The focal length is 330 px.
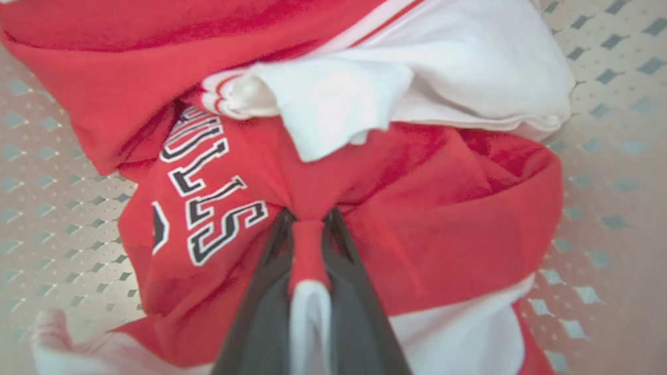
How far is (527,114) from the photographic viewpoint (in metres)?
0.115

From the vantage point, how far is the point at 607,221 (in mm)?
105

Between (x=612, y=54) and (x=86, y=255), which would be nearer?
(x=612, y=54)

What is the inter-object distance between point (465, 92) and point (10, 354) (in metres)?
0.196

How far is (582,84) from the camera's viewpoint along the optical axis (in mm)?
124

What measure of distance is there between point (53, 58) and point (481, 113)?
13.7 cm

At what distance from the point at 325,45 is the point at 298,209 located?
0.175ft

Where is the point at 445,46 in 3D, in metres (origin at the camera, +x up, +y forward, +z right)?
(0.042, 0.097, 0.033)

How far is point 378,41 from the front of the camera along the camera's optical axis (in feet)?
0.339

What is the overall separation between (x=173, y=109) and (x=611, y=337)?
156 millimetres

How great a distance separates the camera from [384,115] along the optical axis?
0.089 meters

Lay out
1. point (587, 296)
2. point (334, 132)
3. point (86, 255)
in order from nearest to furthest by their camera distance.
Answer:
1. point (334, 132)
2. point (587, 296)
3. point (86, 255)

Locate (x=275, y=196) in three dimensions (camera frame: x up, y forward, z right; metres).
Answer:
(-0.003, 0.093, -0.017)

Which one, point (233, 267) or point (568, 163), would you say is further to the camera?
point (568, 163)

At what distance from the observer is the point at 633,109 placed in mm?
104

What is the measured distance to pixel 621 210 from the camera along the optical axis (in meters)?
0.102

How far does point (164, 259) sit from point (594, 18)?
172mm

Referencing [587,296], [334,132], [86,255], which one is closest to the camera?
[334,132]

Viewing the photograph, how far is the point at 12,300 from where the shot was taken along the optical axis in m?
0.119

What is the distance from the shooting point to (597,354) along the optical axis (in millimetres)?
98

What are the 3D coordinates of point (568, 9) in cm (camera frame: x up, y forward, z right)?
(7.1, 13.0, 9.4)

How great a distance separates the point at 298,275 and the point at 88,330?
5.67 inches
